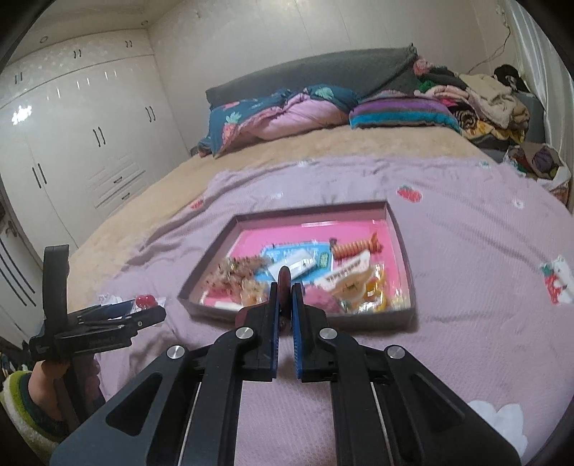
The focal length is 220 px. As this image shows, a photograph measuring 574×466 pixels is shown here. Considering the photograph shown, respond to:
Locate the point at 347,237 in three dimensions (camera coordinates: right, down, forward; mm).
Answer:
(104, 2, 358)

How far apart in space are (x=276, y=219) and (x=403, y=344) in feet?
1.043

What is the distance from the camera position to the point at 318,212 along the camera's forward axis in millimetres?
402

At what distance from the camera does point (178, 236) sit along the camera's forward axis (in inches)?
19.39

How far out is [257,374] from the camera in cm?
6.6

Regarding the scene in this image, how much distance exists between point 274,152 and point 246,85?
4.714 feet

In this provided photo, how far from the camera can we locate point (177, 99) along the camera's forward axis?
222.0 centimetres

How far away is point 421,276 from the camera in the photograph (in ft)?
0.809

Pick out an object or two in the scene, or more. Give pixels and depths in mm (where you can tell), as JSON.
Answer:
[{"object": "pink-lined tray", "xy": [312, 210], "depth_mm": 403}, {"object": "flat maroon hair clip", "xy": [284, 283]}]

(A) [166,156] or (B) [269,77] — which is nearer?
(B) [269,77]

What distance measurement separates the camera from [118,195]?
5.962 feet

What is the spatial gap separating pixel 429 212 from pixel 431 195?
0.245ft

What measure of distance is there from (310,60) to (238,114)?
3.565 feet

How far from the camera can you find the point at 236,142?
132.0 centimetres

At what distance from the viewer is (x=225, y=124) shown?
124.5cm

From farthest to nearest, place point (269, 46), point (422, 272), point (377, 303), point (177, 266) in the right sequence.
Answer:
point (269, 46)
point (177, 266)
point (422, 272)
point (377, 303)

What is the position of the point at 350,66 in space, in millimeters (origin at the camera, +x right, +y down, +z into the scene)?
(573, -1492, 1461)

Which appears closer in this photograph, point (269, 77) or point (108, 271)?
point (108, 271)
